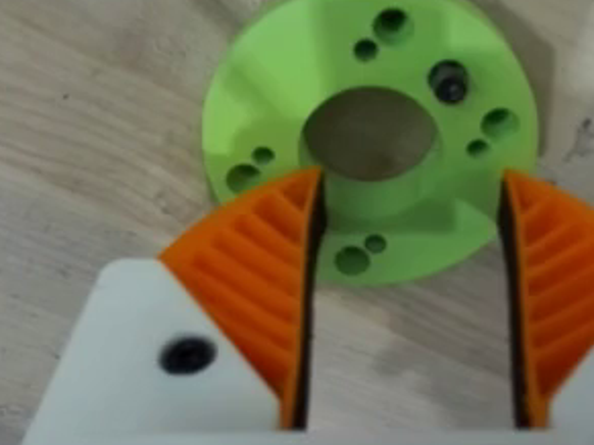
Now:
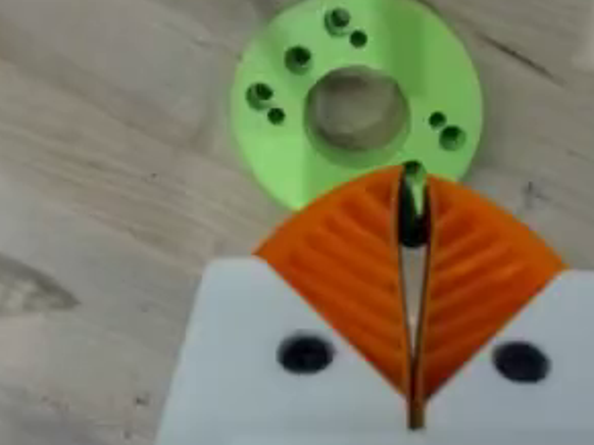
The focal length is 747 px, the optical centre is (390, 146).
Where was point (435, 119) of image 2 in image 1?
moved
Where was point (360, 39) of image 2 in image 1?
moved
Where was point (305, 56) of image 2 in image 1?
moved
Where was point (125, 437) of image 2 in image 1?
hidden
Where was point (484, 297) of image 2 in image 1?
on the gripper
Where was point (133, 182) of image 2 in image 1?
[36, 105]
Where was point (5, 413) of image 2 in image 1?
out of view
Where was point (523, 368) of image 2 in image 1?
on the gripper
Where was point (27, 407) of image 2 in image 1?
out of view
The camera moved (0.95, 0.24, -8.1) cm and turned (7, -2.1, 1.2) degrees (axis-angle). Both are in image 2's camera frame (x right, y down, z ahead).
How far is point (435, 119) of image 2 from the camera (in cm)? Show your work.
In image 1: it moved, so can't triangulate
Depth by eye ~ 27.3 cm
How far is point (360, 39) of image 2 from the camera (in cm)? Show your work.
In image 1: it moved, so can't triangulate
Depth by eye ~ 26.2 cm
